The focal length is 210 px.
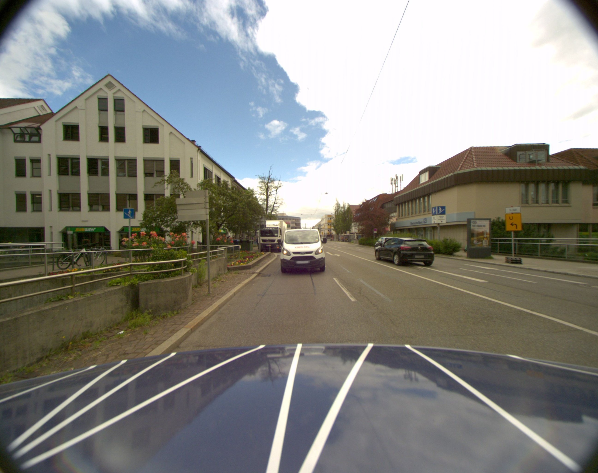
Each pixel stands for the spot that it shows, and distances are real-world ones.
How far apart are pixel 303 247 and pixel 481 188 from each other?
21880 mm

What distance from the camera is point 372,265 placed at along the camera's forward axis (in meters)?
11.5

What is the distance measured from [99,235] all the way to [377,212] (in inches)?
1519

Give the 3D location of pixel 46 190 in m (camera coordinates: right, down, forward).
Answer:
(-23.66, -4.50, 19.54)

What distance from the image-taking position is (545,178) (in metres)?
20.4

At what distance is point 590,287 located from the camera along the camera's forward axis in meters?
6.67

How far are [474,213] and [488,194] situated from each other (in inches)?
86.7

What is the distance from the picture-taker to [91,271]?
372 inches

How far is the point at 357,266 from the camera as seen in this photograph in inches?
458

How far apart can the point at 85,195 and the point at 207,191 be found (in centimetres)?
1559

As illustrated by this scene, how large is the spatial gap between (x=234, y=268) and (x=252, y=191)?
15183 mm

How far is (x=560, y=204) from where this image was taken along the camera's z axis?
2111 centimetres

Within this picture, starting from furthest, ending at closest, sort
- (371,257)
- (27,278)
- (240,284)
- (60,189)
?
(60,189) → (371,257) → (27,278) → (240,284)

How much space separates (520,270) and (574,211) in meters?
20.8

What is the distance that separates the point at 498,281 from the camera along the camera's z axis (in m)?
7.40

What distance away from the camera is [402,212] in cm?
3425

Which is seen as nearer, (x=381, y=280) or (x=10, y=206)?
(x=381, y=280)

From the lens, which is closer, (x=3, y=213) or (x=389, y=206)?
(x=3, y=213)

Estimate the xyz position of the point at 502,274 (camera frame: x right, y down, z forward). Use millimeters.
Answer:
(8642, 1522, 8962)

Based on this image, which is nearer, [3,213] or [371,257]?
[371,257]

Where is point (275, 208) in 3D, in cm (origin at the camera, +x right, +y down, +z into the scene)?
(-495, -612, 4250)

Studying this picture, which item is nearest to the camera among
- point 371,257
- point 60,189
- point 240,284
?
point 240,284

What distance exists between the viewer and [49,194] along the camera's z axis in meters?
19.6
